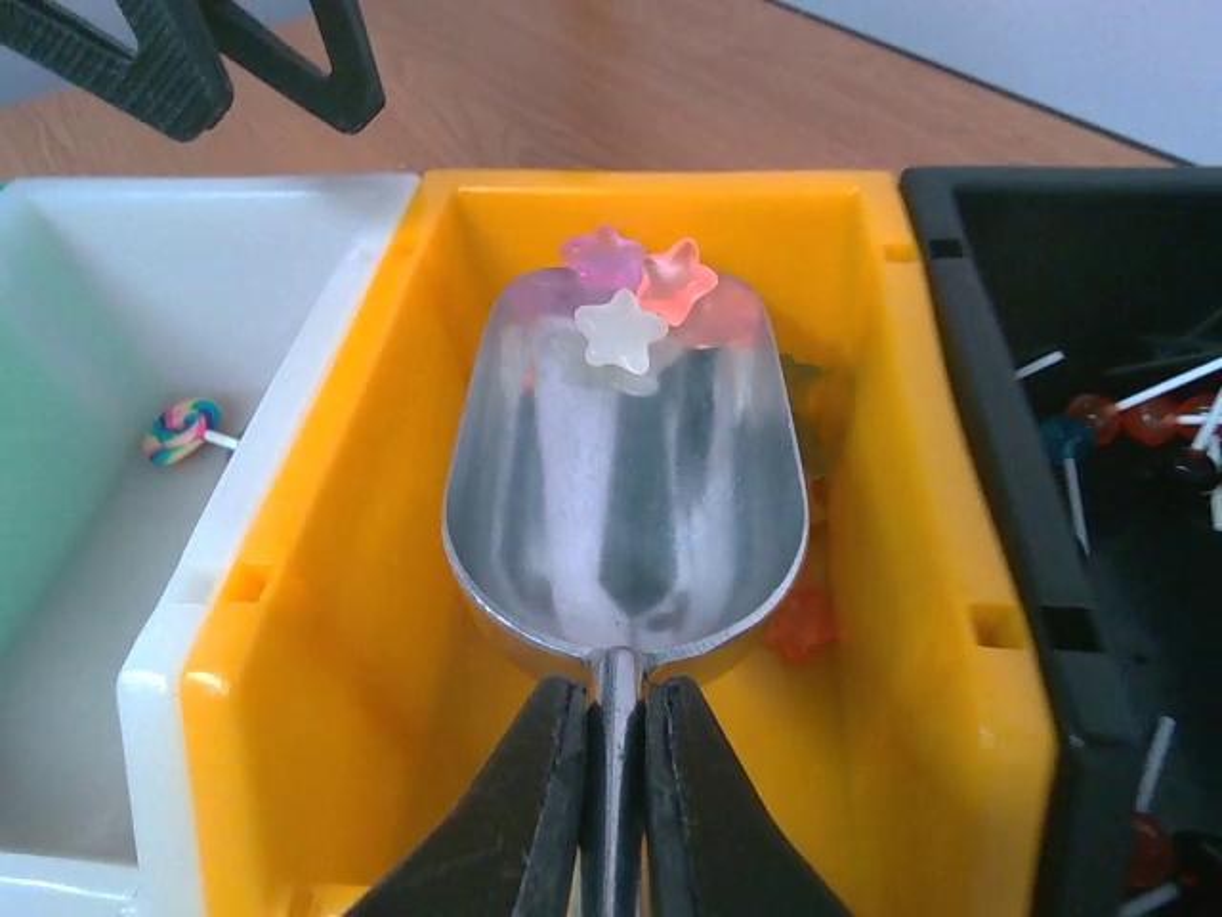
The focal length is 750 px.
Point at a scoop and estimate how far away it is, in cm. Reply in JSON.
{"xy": [625, 507], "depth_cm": 12.1}
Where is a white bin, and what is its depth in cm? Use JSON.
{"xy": [149, 295], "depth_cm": 24.0}
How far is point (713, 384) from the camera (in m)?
0.139
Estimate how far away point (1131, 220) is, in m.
0.174
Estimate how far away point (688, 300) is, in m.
0.160
